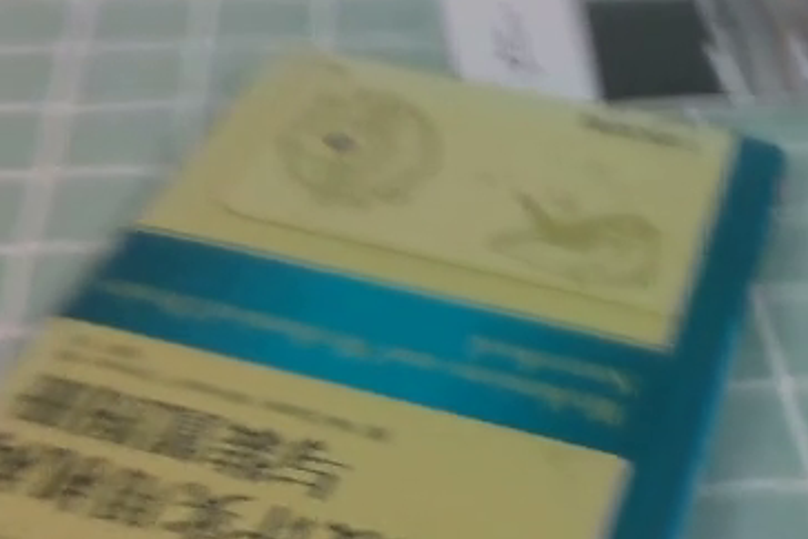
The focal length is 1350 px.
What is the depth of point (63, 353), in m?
0.411
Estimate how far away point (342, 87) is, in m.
0.521
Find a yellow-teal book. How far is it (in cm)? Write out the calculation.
Location: (367, 409)
Endpoints: (32, 341), (680, 521)
Span in the image = sqrt((680 - 32)^2 + (521 - 341)^2) = 673 px
True span ≈ 20.5 cm
Depth = focal length * true span / span in the image = 1350 * 20.5 / 673 = 41.1 cm
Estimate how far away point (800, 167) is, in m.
0.528
